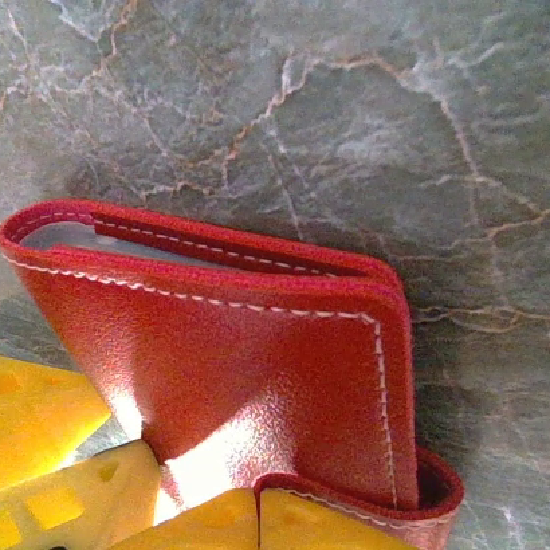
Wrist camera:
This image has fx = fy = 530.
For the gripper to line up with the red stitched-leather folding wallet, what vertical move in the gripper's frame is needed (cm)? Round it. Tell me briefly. Around 3 cm up, I think.
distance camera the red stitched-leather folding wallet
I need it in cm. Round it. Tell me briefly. That's 8 cm.
